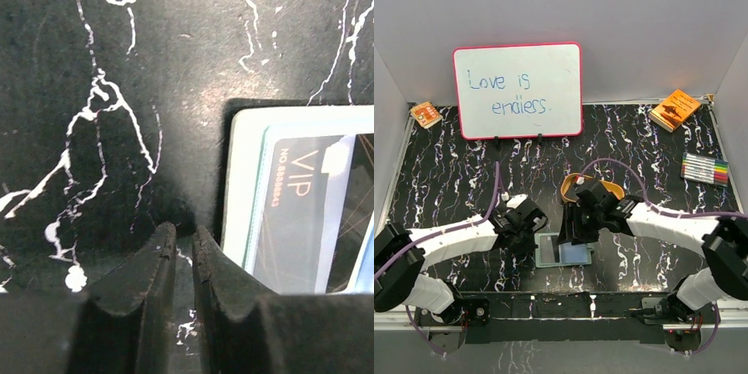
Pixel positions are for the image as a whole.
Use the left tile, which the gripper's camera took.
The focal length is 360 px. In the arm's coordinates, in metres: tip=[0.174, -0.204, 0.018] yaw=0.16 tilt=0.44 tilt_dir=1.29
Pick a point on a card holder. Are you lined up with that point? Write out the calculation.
Card holder: at (241, 185)
Spot straight below the gripper: (180, 226)
Error right in the picture: about 0.023 m
Error up in the picture: about 0.022 m
Picture right, in the arm's axes = (cos(yaw), sin(yaw)) = (cos(0.16), sin(0.16)) = (0.987, 0.159)
Picture up, in the arm's axes = (-sin(yaw), cos(yaw)) = (-0.159, 0.987)
Move = error right * picture right + error up * picture up = 0.023 * (0.987, 0.159) + 0.022 * (-0.159, 0.987) = (0.019, 0.025) m
Target = tip + move = (0.174, -0.204) + (0.019, 0.025) = (0.193, -0.179) m
Distance to move = sqrt(0.019^2 + 0.025^2) = 0.031 m
Lined up (within 0.02 m)? 0.031 >= 0.02, so no
